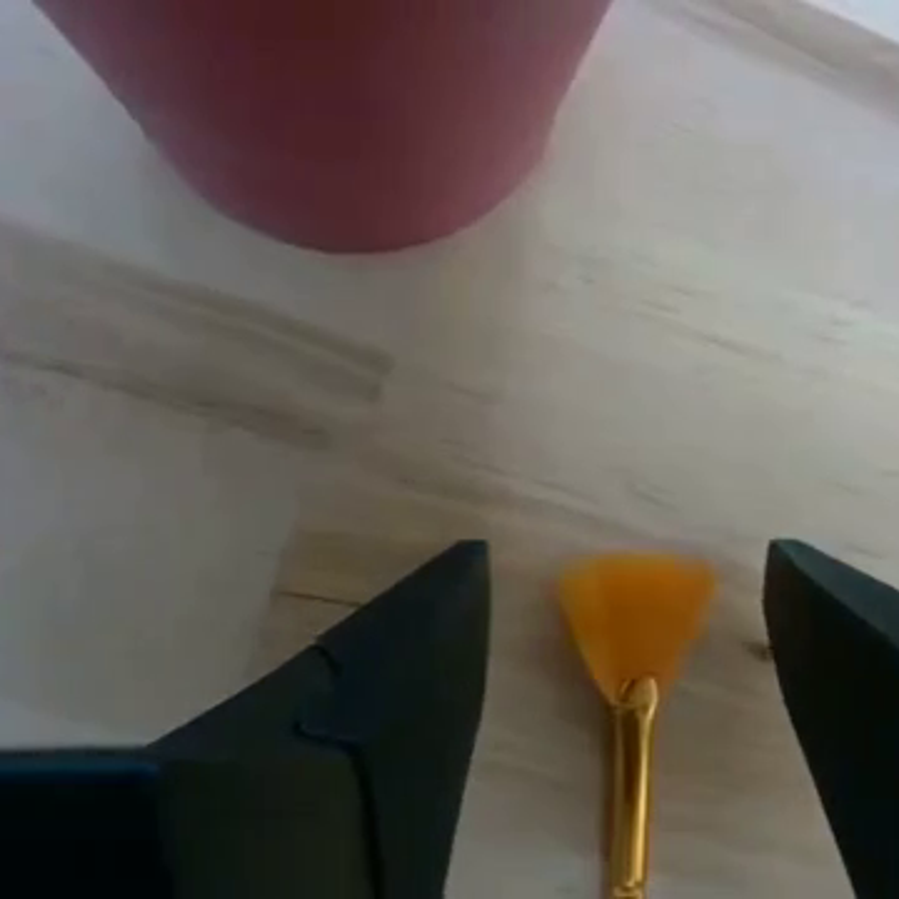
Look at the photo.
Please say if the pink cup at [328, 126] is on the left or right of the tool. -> left
